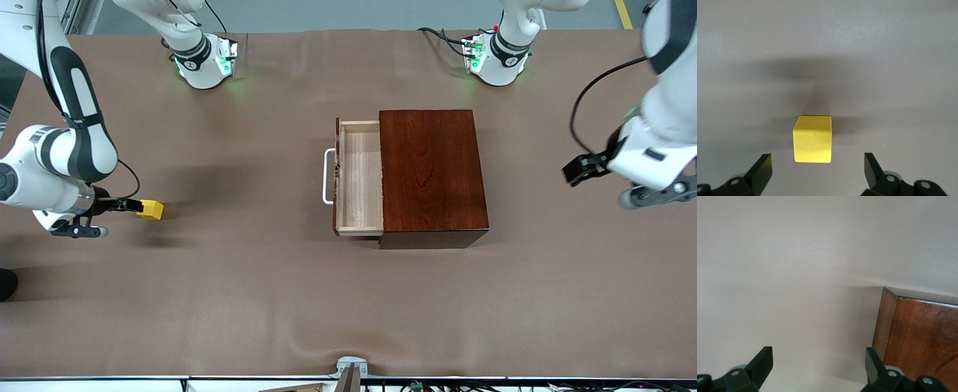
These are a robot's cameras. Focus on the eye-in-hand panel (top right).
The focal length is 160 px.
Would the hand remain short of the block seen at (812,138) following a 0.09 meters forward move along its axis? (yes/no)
no
